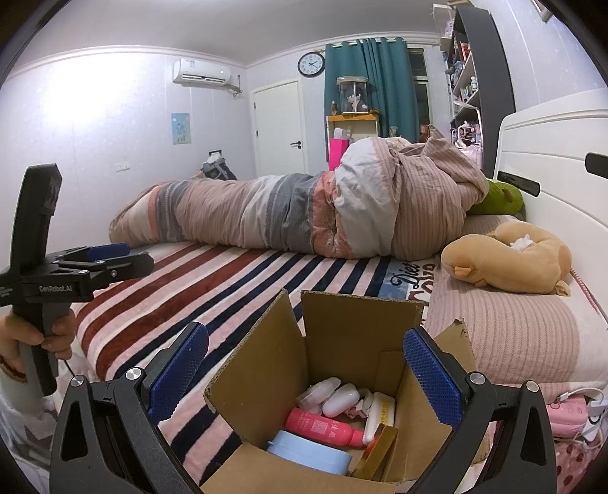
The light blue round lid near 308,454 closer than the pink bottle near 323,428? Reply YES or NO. YES
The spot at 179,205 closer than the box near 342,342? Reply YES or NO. NO
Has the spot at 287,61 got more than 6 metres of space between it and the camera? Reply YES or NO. NO
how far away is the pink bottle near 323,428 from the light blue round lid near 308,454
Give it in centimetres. approximately 7.3 centimetres
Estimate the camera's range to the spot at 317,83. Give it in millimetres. approximately 2537 millimetres
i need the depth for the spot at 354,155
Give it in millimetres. approximately 606 millimetres
